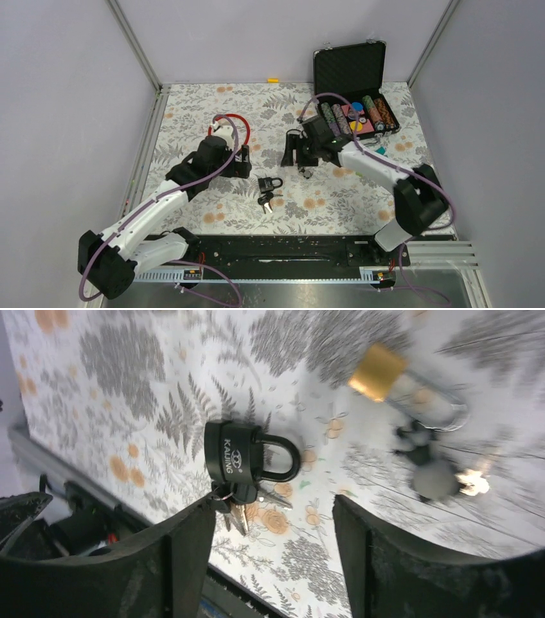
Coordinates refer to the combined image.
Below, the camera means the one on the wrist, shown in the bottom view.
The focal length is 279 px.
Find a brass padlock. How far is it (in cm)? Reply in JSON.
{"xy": [378, 371], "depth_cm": 17.5}
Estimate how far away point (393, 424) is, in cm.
19.4
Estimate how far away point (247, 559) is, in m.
0.320
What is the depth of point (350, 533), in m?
0.113
